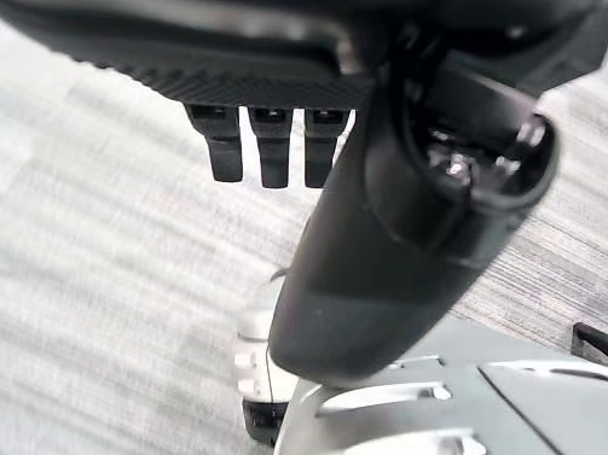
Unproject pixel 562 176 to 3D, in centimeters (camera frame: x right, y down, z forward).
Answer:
(48.7, -9.6, 69.0)

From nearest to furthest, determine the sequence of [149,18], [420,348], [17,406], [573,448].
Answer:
[149,18], [573,448], [420,348], [17,406]

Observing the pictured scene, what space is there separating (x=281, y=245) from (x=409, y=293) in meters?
0.519

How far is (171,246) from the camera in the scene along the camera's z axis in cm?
56.5

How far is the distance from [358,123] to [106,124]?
24.73 inches

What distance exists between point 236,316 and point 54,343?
253 mm

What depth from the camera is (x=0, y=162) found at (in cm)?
55.6

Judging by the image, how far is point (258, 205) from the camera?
591 mm

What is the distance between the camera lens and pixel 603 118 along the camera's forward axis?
72.9 cm

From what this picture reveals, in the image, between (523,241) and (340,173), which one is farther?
(523,241)

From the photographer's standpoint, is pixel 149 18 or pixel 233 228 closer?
pixel 149 18

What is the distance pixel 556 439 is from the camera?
93mm

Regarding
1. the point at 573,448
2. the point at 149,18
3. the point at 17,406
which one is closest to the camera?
the point at 149,18

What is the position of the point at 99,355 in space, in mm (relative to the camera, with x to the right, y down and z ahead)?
(-291, 182, 529)

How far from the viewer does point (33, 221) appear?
0.549 metres

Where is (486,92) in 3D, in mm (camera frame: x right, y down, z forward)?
(26, -20, 53)

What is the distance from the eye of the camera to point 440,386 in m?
0.122

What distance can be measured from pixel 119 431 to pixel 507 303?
63.2 centimetres

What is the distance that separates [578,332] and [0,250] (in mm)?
928

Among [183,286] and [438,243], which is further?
[183,286]

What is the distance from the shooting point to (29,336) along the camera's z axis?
20.59 inches

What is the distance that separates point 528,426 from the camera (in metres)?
0.099

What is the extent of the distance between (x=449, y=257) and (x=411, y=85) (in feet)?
0.091
